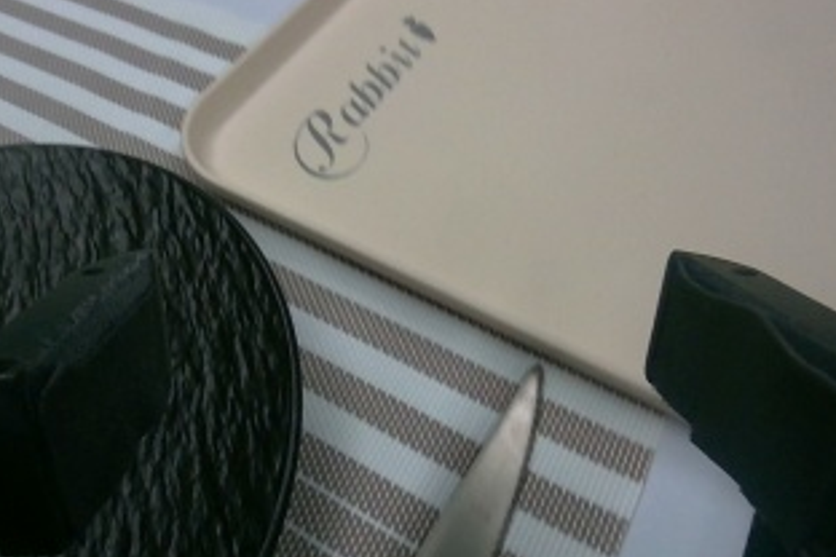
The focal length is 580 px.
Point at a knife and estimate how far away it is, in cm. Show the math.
Position in the image: (475, 507)
Edges: (454, 492), (509, 524)
Size in the image = sqrt((509 - 454)^2 + (524 - 492)^2) = 64 px
Physical size ≈ 1.7 cm
Depth = focal length * physical size / size in the image = 580 * 1.7 / 64 = 15.4 cm
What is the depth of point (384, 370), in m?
0.18
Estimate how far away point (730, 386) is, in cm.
7.9
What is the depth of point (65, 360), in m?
0.07
